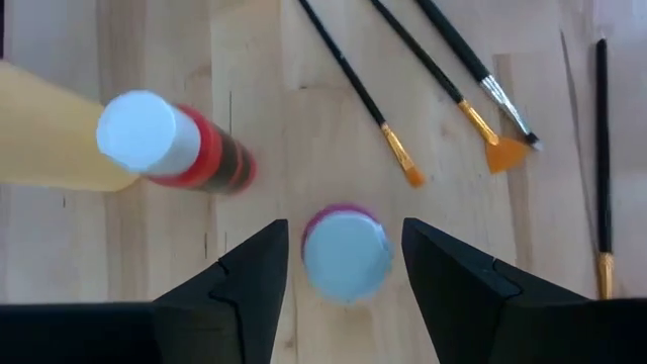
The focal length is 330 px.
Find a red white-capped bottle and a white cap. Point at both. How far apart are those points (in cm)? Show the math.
Red white-capped bottle: at (166, 142), depth ≈ 10.7 cm
White cap: at (345, 252), depth ≈ 10.0 cm
Difference in the image plane ≈ 6.7 cm
Depth difference = 10.7 - 10.0 = 0.7 cm
Distance = sqrt(difference in the image plane^2 + depth difference^2) = sqrt(6.7^2 + 0.7^2) = 6.7 cm
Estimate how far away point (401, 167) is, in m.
0.199
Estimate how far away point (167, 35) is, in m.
0.214
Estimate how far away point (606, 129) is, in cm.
19.5
